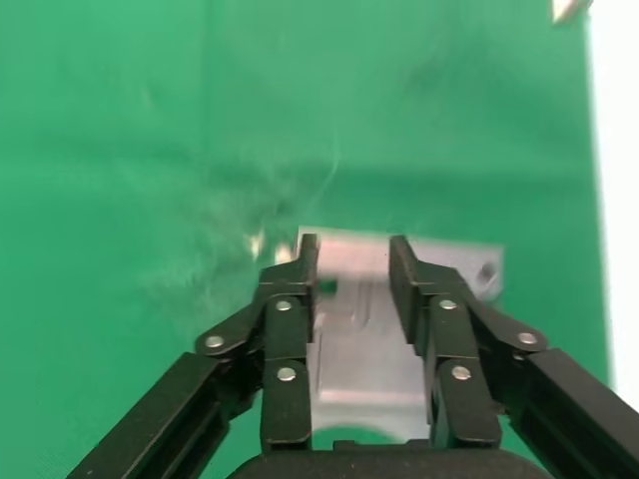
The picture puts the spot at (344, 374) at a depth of 20.3cm.
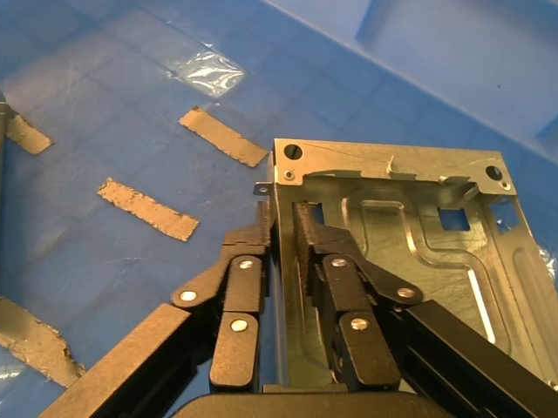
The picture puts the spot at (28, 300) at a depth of 20.3cm.
